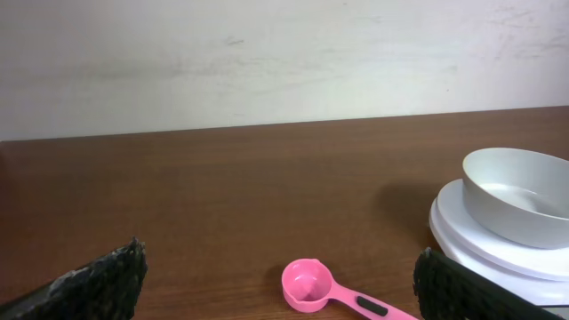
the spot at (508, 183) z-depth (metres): 0.33
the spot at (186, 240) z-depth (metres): 0.34
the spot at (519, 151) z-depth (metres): 0.32
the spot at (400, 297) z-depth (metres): 0.26
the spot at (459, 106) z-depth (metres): 0.64
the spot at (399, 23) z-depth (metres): 0.55
